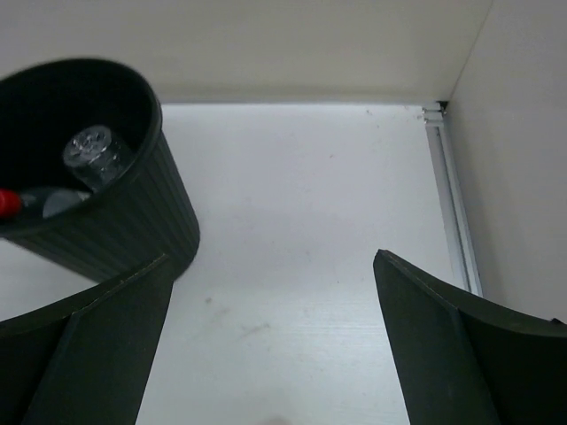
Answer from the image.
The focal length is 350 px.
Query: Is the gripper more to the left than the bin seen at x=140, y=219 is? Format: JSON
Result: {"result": false}
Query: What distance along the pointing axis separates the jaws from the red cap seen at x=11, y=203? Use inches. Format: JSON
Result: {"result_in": 6.9}
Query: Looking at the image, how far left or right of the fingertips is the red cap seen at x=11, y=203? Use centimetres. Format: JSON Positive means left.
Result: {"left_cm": 29.7}
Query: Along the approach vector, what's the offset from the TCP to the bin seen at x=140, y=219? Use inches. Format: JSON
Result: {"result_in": 6.5}
